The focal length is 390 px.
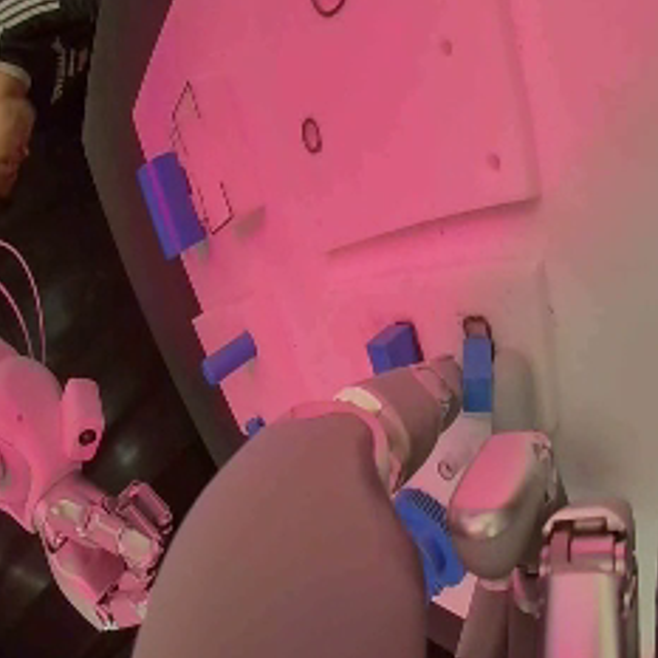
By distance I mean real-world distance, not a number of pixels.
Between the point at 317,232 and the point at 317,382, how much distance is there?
0.318 feet

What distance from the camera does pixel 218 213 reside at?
23.2 cm

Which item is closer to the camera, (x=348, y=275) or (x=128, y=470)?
(x=348, y=275)

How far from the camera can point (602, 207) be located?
0.303ft

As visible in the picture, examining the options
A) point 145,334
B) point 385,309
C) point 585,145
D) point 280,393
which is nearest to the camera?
point 585,145

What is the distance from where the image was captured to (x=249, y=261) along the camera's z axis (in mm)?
269

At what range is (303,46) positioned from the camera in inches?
6.16

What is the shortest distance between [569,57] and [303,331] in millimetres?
190

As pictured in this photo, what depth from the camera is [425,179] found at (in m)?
0.13

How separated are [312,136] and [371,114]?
37mm

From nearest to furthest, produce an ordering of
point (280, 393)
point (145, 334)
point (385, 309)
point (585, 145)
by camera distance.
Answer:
1. point (585, 145)
2. point (385, 309)
3. point (280, 393)
4. point (145, 334)

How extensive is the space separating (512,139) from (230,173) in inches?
6.22

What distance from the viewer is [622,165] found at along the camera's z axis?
85mm

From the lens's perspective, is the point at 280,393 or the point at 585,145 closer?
the point at 585,145

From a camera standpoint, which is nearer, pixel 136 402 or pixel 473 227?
pixel 473 227

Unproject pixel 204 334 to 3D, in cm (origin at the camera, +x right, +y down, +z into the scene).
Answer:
(-12.0, 0.0, 37.5)

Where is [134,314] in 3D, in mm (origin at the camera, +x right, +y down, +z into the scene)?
(-594, -61, 1146)

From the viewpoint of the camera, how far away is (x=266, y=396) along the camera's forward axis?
315 mm

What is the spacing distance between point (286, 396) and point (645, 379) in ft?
0.78

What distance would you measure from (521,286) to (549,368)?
26 millimetres

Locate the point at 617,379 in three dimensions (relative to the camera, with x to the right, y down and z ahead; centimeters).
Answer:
(9.3, 0.9, 10.2)

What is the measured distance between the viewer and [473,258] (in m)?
0.13

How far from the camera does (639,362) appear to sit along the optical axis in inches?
3.72
